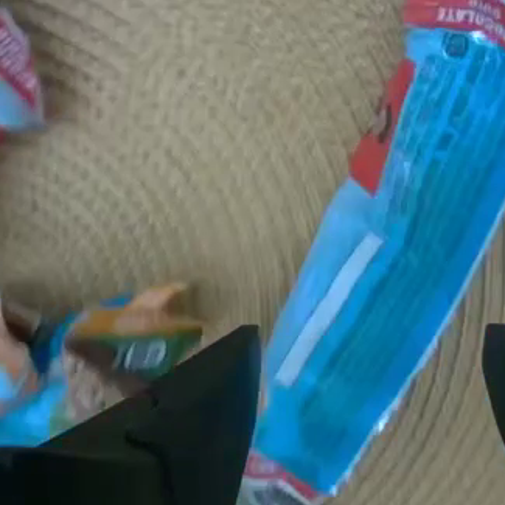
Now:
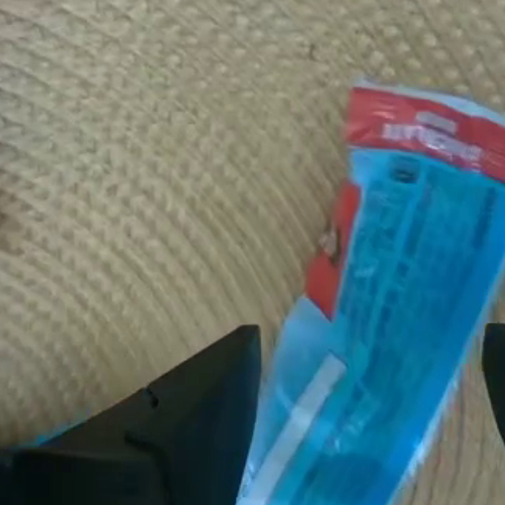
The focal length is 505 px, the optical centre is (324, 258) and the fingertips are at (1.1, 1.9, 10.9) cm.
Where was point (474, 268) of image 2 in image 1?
out of view
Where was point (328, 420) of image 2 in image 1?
[363, 293]
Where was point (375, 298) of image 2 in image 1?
[419, 166]
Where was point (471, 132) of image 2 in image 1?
out of view
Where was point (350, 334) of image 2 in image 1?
[392, 203]
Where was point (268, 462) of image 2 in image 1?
[306, 330]
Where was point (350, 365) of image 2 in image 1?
[388, 239]
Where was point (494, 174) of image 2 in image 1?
out of view
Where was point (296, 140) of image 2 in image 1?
[352, 36]
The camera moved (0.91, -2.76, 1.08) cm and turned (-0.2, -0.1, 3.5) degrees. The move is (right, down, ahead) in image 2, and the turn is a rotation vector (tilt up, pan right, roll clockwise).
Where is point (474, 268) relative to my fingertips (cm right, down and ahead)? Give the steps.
Match in image 1: out of view, so can't triangulate
Depth by eye ≈ 9.6 cm
Right of the camera = (x - centre x) * depth / focal length = (474 - 324) * 9.6 / 505 = 2.9 cm
Down from the camera = (y - centre y) * depth / focal length = (268 - 258) * 9.6 / 505 = 0.2 cm
From the fingertips = (right, down, depth) - fingertips = (2.9, 0.2, 9.6) - (1.1, 1.9, 10.9) = (1.8, -1.7, -1.3) cm
If I closed now, would that point be between the fingertips? no
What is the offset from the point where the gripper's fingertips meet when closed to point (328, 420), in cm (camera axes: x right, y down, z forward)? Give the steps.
Match in image 1: (363, 293)
Lens distortion: small
With the camera's turn undone = (363, 293) rotated by (0.2, 0.1, -3.5) degrees = (366, 289)
Parallax in y = 289 - 420 = -131 px
Pixels from centre = 289 - 258 = 31 px
Depth = (focal length * move down - pixels from centre * move ahead) / parallax = (505 * (-2.76) - 31 * 1.08) / (-131) = (-1393.8 - 33.48) / (-131) = -1427.28 / (-131) = 10.9 cm
Right of the camera = (x - centre x) * depth / focal length = (328 - 324) * 10.9 / 505 = 0.1 cm
Down from the camera = (y - centre y) * depth / focal length = (420 - 258) * 10.9 / 505 = 3.5 cm
From the fingertips = (right, down, depth) - fingertips = (0.1, 3.5, 10.9) - (1.1, 1.9, 10.9) = (-1.0, 1.6, 0.0) cm
If I closed now, would that point be between the fingertips? maybe
